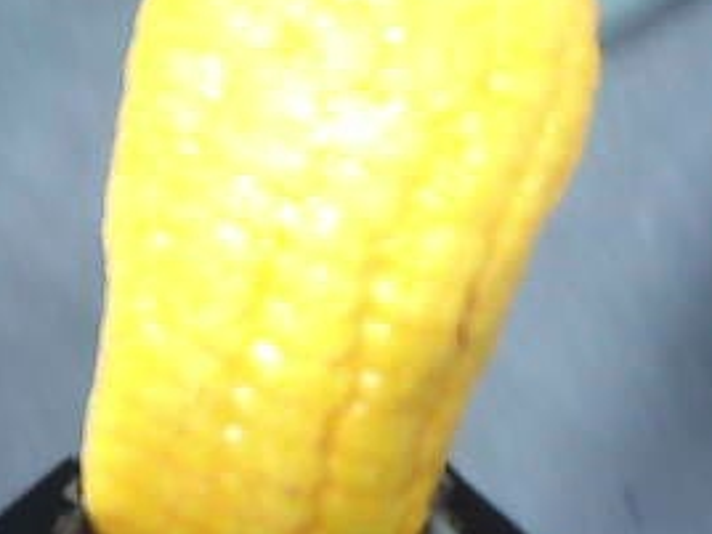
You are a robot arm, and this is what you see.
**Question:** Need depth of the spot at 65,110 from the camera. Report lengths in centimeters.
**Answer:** About 44.3 centimeters.

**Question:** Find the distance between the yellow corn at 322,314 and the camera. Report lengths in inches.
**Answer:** Somewhere near 3.7 inches.

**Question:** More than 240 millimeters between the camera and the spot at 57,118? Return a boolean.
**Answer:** True

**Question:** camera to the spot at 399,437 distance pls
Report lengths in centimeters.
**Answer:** It's about 10.1 centimeters away.

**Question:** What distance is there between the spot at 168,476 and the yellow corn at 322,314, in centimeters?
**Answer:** Best guess: 2.1 centimeters.

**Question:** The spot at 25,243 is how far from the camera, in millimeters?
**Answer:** I'd say 428 millimeters.

